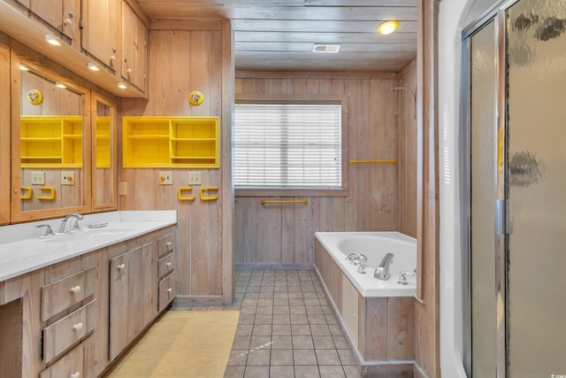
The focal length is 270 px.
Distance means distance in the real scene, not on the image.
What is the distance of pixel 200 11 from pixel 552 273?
281 cm

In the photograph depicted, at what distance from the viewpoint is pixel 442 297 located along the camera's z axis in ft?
4.23

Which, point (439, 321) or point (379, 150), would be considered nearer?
point (439, 321)

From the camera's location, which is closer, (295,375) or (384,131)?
(295,375)

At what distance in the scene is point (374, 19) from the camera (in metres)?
2.41

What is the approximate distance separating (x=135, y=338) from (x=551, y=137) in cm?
243

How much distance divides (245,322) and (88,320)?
45.2 inches

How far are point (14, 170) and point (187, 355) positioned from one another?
4.88 ft

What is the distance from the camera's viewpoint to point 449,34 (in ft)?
4.02

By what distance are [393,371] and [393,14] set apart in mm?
2699

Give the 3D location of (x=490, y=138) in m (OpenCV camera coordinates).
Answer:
(0.81, -0.20, 1.06)

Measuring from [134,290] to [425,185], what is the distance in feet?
6.23

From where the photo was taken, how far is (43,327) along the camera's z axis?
1090mm

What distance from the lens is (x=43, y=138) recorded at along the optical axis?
1.71 m

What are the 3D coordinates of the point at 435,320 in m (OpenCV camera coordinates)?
(0.74, 0.64, 1.31)

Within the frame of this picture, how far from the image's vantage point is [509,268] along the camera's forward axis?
3.18 ft

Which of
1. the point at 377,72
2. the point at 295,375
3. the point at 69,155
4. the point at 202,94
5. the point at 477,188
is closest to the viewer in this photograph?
the point at 477,188

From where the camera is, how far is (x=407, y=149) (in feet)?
10.7

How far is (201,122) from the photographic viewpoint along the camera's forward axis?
8.45ft

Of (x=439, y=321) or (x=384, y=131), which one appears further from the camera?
(x=384, y=131)

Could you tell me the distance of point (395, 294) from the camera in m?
1.57

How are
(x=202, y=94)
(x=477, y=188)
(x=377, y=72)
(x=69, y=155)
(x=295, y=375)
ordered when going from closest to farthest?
(x=477, y=188) → (x=295, y=375) → (x=69, y=155) → (x=202, y=94) → (x=377, y=72)

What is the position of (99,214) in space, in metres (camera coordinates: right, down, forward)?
(-1.49, 0.21, 2.20)
